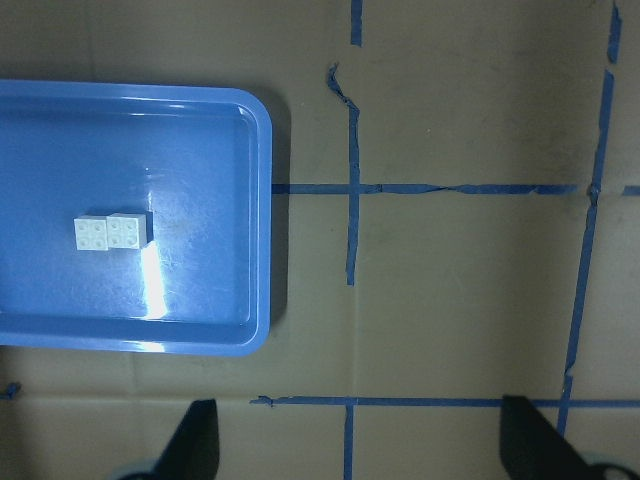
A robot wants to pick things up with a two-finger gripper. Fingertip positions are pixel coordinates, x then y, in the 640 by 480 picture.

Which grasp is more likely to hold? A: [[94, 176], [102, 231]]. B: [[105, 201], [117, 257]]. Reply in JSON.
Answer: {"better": "B", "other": "finger_hits_object"}

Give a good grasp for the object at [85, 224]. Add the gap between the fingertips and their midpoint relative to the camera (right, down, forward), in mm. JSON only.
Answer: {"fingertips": [[111, 203], [118, 256]], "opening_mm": 56, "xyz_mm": [-212, -10, 477]}

